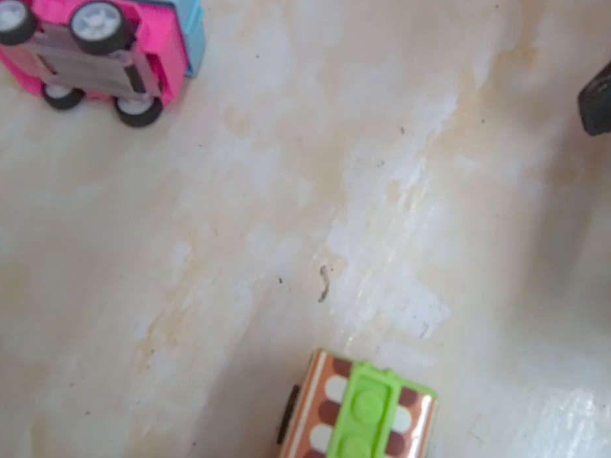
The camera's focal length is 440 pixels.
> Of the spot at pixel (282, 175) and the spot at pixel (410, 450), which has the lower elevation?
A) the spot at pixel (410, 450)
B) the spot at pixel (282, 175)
B)
